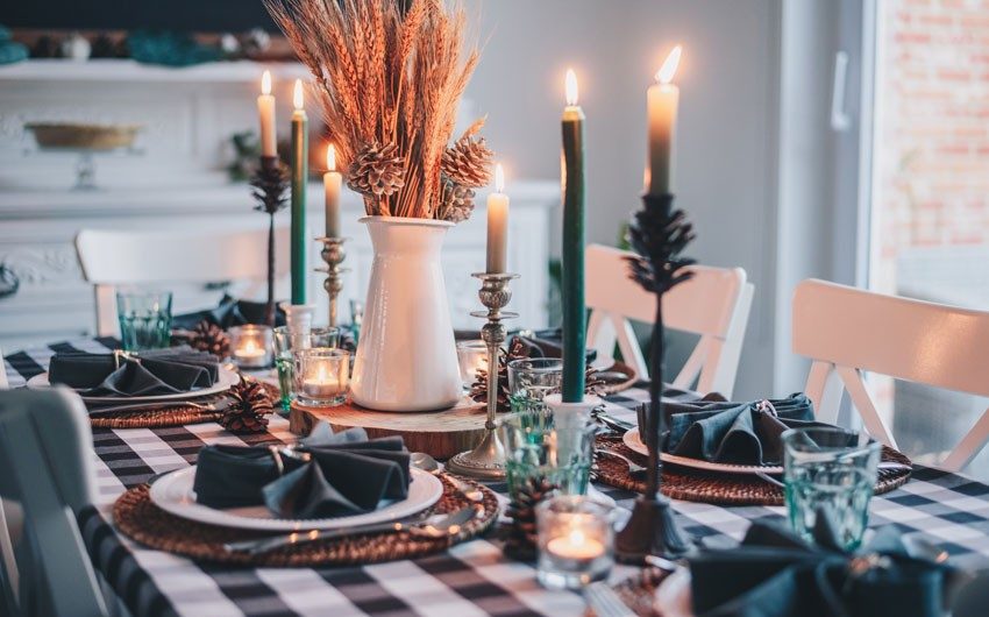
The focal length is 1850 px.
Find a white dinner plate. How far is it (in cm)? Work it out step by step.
Position in the image: (264, 519)
Edges: (153, 501), (436, 501)
Span in the image = 436 − 153 = 283 px
Actual span ≈ 26.3 cm
Distance from the camera = focal length × actual span ÷ span in the image = 1850 × 26.3 ÷ 283 = 171.9 cm
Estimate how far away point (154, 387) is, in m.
2.251
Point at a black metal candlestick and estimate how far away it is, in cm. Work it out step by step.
Position in the image: (654, 278)
Edges: (650, 554), (664, 194)
Span in the image = √((664 − 650)² + (554 − 194)²) = 360 px
Actual span ≈ 31.6 cm
Distance from the camera = focal length × actual span ÷ span in the image = 1850 × 31.6 ÷ 360 = 162.4 cm
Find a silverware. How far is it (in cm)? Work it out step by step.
Position in the image: (412, 527)
Edges: (223, 546), (475, 516)
Span in the image = √((475 − 223)² + (546 − 516)²) = 254 px
Actual span ≈ 22.9 cm
Distance from the camera = focal length × actual span ÷ span in the image = 1850 × 22.9 ÷ 254 = 166.8 cm
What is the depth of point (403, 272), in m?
2.069
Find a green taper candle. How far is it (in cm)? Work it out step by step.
Position in the image: (573, 247)
Edges: (570, 70), (573, 401)
Span in the image = √((573 − 570)² + (401 − 70)²) = 331 px
Actual span ≈ 31.1 cm
Distance from the camera = focal length × actual span ÷ span in the image = 1850 × 31.1 ÷ 331 = 173.8 cm
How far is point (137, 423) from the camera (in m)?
2.158
